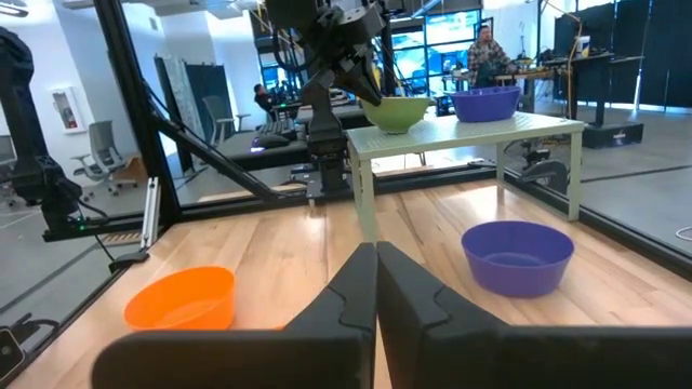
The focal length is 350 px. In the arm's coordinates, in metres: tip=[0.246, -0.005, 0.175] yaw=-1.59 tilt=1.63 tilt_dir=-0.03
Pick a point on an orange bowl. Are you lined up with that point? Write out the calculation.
Orange bowl: at (186, 302)
Where the gripper would land if it went straight down: below the image
Gap right in the image ~ -0.231 m
Gap up in the image ~ 0.286 m
Image right, in the arm's axes = (cos(yaw), sin(yaw)) = (cos(-1.59), sin(-1.59)) = (-0.019, -1.000)
Image up, in the arm's axes = (-sin(yaw), cos(yaw)) = (1.000, -0.019)
Move = gap right * image right + gap up * image up = -0.231 * (-0.019, -1.000) + 0.286 * (1.000, -0.019) = (0.290, 0.226) m
New position = tip + move = (0.246, -0.005) + (0.290, 0.226) = (0.536, 0.221) m
Length of the move = sqrt(0.290**2 + 0.226**2) = 0.368 m
Lined up (within 0.02 m)? 0.368 >= 0.02, so no
